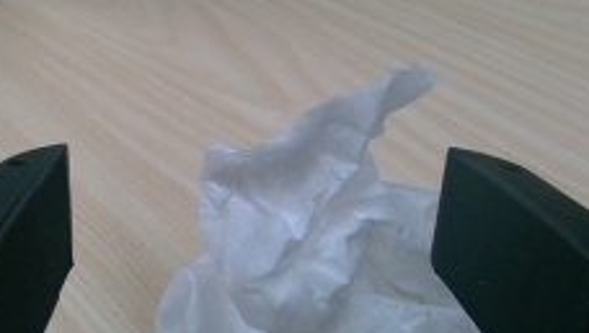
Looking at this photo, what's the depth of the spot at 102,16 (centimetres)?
23.0 cm
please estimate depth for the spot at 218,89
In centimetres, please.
21.1 cm
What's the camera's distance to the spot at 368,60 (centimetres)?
22.5 cm
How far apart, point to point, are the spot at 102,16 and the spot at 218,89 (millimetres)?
67 mm
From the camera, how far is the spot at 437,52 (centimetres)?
23.0 cm
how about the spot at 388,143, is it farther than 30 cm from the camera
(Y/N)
N
